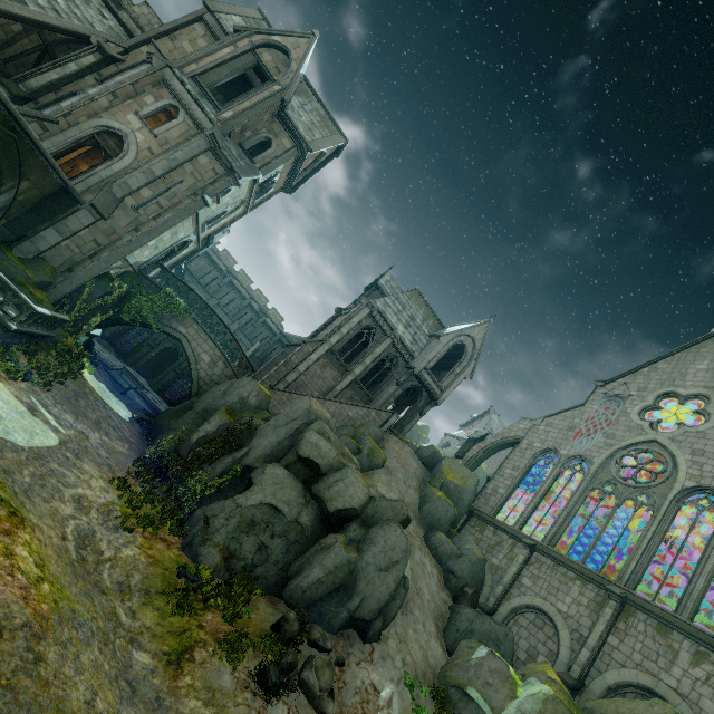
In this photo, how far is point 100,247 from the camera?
1811 centimetres

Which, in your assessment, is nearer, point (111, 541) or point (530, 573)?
point (111, 541)

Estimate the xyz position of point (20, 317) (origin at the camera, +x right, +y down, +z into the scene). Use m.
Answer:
(-12.46, -1.47, 13.23)

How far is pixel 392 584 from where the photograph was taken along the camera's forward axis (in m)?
13.3

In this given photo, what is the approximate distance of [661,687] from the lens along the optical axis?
13578 mm

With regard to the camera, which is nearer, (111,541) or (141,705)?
(141,705)

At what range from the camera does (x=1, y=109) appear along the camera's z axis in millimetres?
10398

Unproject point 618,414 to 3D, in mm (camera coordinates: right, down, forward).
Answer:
(18366, 4033, 25062)

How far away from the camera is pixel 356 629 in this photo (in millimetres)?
12867

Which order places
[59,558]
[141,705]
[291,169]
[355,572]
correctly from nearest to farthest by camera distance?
1. [141,705]
2. [59,558]
3. [355,572]
4. [291,169]

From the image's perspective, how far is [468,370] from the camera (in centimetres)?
3347

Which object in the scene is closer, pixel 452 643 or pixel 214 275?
pixel 452 643

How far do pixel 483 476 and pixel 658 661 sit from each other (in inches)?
1393

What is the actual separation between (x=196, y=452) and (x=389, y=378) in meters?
17.6

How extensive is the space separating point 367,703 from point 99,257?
21369 millimetres

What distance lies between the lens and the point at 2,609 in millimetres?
5840

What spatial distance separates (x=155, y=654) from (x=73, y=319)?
16421mm

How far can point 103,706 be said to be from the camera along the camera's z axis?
21.0 feet

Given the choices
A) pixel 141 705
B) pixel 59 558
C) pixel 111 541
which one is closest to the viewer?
pixel 141 705

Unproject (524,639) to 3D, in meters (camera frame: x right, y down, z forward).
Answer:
(8.40, 14.15, 17.86)

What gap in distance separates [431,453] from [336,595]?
15844 millimetres

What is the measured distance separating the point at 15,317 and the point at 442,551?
22.7 meters

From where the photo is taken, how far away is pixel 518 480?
25969 mm
